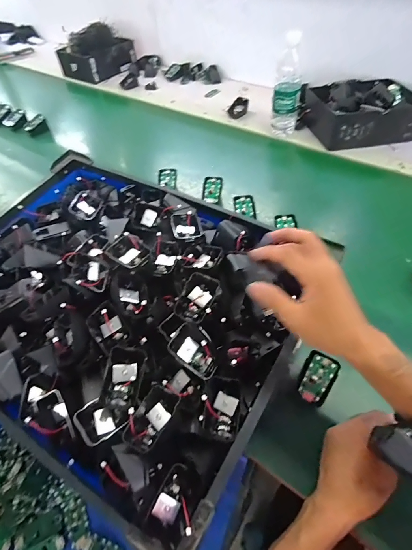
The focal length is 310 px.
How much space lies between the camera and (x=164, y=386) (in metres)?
0.38

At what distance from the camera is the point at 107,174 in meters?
0.69

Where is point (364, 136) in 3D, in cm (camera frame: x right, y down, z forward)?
(39.6, -34.6, 78.4)

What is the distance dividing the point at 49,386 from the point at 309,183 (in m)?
0.75

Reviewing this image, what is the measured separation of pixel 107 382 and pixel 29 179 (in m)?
0.72

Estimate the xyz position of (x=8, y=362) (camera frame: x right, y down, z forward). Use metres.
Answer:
(-0.265, 0.118, 0.421)

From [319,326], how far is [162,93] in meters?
1.07

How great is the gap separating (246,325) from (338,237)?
0.52 metres

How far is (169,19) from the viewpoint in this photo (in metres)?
1.23

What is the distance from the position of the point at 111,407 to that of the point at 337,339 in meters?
0.27

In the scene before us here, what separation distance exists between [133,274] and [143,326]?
7.7 cm

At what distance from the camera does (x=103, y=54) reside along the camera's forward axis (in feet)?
4.00

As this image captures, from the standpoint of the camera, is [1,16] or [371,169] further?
[1,16]

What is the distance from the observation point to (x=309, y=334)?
31.6cm

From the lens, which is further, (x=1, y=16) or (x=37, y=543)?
(x=1, y=16)

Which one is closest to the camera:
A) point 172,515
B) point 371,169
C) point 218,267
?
point 172,515

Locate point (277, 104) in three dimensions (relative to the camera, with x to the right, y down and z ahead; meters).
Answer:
(0.185, -0.443, 0.816)

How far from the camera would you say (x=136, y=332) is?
426 millimetres

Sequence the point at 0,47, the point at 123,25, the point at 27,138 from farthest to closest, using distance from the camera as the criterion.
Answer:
the point at 0,47, the point at 123,25, the point at 27,138

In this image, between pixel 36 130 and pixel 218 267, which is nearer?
pixel 218 267

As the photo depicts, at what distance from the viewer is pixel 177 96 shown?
105.9cm

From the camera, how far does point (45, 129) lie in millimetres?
996

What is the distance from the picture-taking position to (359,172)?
75.9 cm
